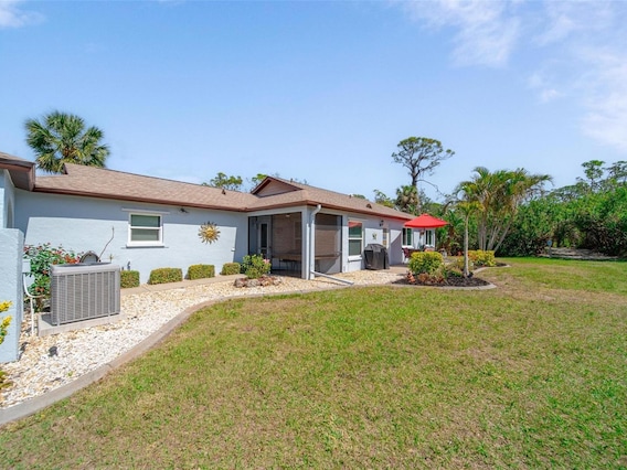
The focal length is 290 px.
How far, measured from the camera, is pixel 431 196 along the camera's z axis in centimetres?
3886

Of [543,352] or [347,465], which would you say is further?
[543,352]

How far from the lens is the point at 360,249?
1455cm

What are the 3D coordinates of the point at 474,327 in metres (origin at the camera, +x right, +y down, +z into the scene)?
(3.04, 1.75, 5.48)

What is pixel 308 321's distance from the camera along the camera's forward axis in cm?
581

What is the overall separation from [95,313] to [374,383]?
564 centimetres

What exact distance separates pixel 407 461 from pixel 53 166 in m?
21.2

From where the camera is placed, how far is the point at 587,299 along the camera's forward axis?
770 cm

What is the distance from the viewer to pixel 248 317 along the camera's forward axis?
618 cm

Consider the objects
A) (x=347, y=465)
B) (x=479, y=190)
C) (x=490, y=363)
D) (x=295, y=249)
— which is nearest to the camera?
(x=347, y=465)

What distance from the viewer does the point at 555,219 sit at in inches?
799

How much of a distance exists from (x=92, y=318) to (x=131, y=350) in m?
1.96

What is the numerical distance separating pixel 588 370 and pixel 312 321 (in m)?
4.16

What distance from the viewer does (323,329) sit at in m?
5.35

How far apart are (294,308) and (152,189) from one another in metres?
8.16

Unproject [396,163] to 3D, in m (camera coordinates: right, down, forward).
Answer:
(11.32, -9.68, 39.17)

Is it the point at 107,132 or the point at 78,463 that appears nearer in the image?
the point at 78,463

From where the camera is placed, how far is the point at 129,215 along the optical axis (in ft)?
33.0

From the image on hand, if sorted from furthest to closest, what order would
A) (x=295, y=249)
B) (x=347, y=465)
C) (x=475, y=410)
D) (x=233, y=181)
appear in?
(x=233, y=181) > (x=295, y=249) > (x=475, y=410) > (x=347, y=465)

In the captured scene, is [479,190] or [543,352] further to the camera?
[479,190]

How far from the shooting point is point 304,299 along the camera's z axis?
773 cm

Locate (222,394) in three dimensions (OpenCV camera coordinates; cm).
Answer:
(-106, 185, 330)

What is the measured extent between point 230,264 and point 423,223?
10822 millimetres
